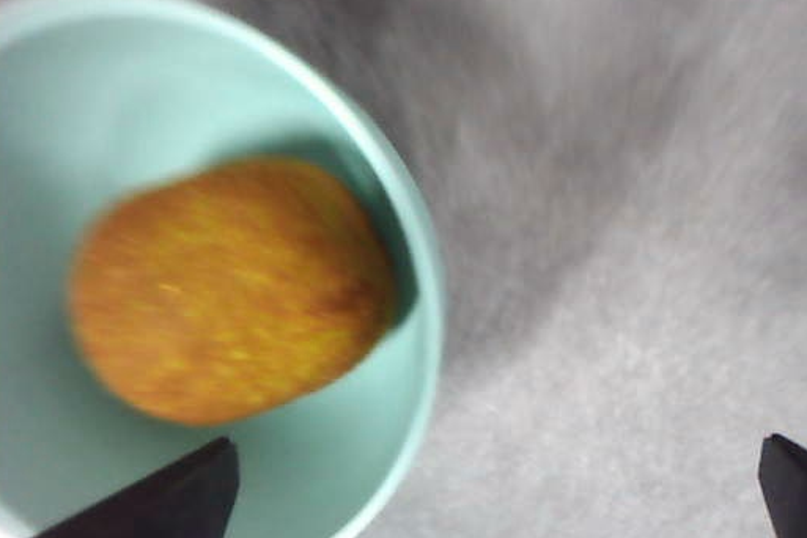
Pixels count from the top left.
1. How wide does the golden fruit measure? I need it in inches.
roughly 2.7in
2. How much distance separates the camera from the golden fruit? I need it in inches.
roughly 5.7in
